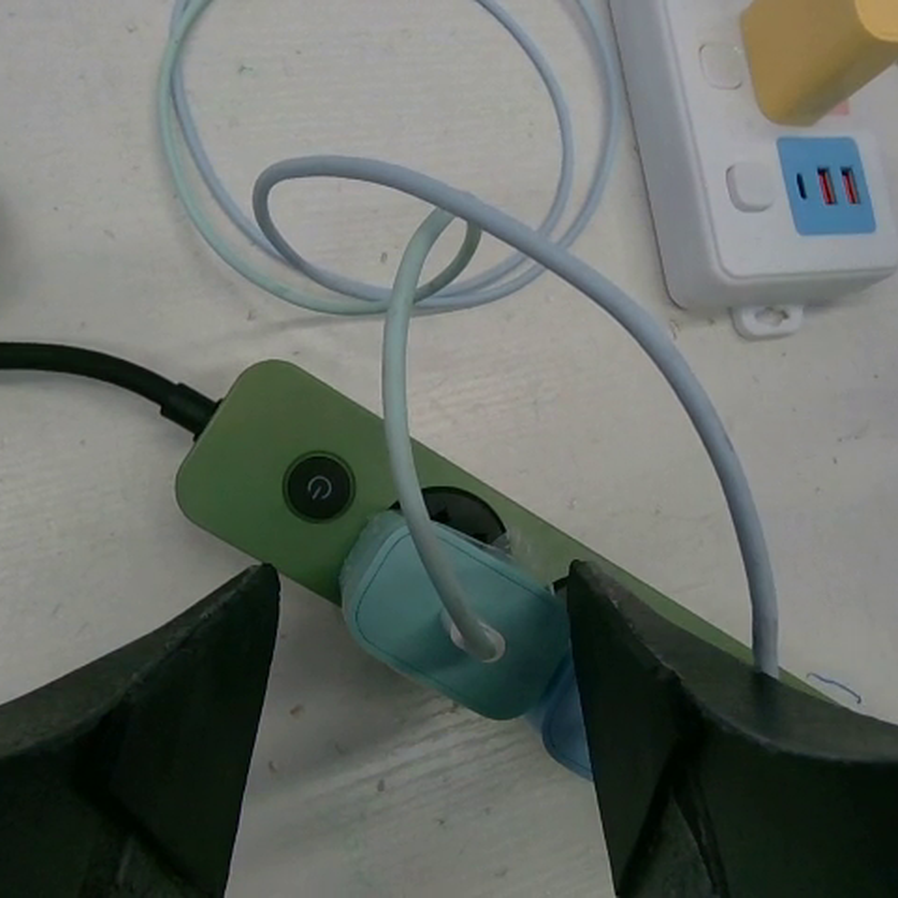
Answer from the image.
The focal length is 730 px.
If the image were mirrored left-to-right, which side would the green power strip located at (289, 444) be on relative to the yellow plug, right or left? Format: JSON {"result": "right"}
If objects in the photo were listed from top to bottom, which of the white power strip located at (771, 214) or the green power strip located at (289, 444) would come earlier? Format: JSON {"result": "the white power strip"}
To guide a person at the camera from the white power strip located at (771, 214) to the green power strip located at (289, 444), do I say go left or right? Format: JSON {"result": "left"}
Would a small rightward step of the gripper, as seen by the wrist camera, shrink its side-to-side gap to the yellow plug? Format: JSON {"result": "yes"}
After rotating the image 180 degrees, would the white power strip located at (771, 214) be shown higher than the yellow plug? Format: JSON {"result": "yes"}
